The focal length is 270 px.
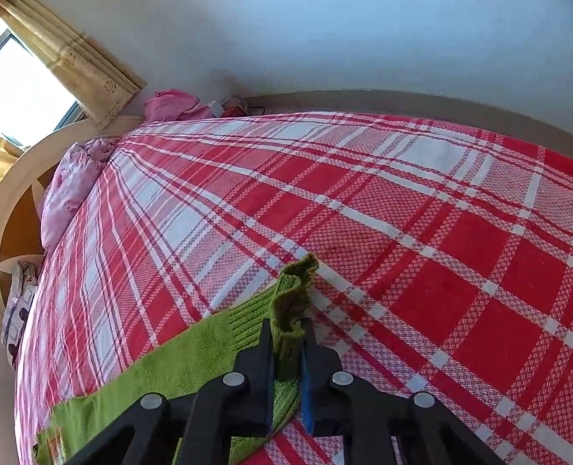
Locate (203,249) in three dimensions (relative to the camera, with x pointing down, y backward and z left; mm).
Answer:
(16, -251, 81)

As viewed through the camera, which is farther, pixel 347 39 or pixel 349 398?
pixel 347 39

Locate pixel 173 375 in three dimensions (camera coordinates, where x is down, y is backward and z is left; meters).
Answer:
(0.111, -0.175, 0.090)

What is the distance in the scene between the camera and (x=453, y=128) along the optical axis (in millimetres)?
204

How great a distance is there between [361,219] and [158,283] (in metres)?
0.212

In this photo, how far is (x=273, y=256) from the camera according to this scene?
8.12 inches

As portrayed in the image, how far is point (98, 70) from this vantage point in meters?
1.029

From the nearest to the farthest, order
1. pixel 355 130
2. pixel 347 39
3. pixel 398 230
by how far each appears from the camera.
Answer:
pixel 398 230 → pixel 355 130 → pixel 347 39

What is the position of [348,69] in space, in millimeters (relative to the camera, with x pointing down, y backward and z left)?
(-681, -938, -253)

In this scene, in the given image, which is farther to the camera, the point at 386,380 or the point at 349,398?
the point at 386,380

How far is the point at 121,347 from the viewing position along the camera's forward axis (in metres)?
0.230

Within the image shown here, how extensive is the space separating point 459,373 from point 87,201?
1.155 metres

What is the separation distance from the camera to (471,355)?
0.102m

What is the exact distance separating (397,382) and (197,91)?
1.975 meters

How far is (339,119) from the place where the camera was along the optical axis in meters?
0.289

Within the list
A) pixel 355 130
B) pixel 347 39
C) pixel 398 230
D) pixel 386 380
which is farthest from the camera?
pixel 347 39

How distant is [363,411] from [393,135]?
0.781 ft

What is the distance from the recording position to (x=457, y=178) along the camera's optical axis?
17.0 centimetres

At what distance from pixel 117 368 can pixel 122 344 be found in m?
0.028

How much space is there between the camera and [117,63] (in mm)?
1152

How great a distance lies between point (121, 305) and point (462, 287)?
1.116 feet

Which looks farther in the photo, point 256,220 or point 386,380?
point 256,220

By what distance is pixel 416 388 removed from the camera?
107 millimetres
